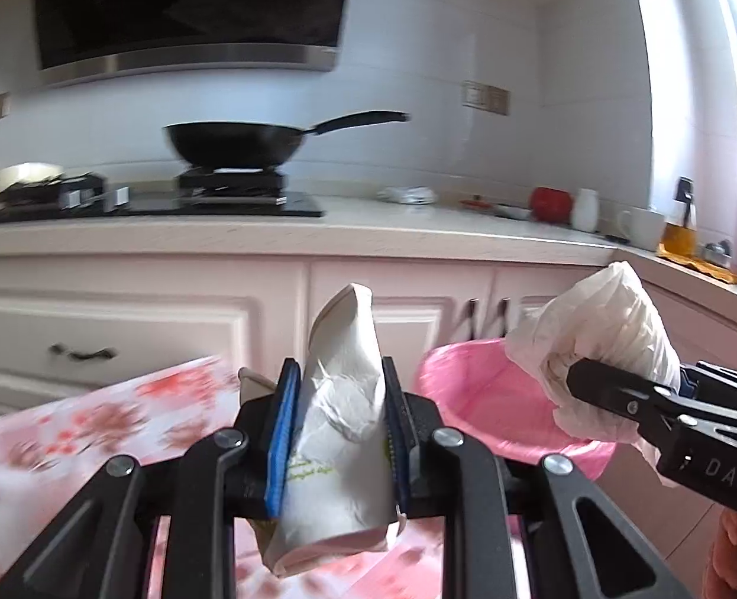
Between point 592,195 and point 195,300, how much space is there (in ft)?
2.96

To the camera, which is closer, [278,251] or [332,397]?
[332,397]

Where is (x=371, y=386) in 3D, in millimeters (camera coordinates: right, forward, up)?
(1, 106, -26)

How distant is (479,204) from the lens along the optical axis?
94.7cm

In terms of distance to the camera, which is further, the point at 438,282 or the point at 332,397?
the point at 438,282

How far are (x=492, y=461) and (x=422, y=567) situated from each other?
23.3 cm

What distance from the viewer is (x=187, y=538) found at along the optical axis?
0.05 metres

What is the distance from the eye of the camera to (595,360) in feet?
0.45

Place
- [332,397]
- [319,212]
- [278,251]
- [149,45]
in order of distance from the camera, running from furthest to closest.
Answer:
[149,45]
[319,212]
[278,251]
[332,397]

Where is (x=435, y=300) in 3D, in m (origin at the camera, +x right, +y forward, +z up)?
(0.103, 0.558, -0.001)

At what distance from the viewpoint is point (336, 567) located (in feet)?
0.73

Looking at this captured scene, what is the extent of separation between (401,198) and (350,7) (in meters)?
0.62

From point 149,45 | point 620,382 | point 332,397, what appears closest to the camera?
point 332,397

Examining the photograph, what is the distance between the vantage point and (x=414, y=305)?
1.820ft

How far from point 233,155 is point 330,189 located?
1.405ft

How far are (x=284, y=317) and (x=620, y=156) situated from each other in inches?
36.80

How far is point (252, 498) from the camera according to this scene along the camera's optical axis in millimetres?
67

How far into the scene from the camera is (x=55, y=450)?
0.818ft

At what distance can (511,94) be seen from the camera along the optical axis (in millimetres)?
1020

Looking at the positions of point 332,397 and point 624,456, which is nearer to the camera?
point 332,397

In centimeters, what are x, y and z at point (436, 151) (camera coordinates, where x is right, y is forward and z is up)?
(21.2, 103.4, 44.5)

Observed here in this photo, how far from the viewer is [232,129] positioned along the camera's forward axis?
547 millimetres

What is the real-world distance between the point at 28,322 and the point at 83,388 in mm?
152
